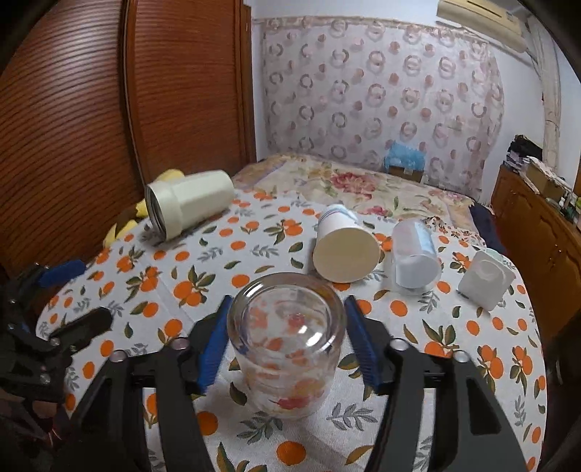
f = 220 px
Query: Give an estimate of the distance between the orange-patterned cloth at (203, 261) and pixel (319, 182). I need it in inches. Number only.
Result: 38.7
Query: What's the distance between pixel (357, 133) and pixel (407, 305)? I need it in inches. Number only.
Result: 77.7
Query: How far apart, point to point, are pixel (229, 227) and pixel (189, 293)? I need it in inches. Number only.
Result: 5.3
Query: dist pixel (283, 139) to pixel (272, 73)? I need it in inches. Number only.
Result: 28.8
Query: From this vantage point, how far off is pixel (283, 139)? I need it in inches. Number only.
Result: 83.2
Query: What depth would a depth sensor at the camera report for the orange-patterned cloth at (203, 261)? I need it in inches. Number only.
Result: 10.8
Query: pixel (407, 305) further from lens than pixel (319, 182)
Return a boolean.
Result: False
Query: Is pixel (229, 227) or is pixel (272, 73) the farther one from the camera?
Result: pixel (272, 73)
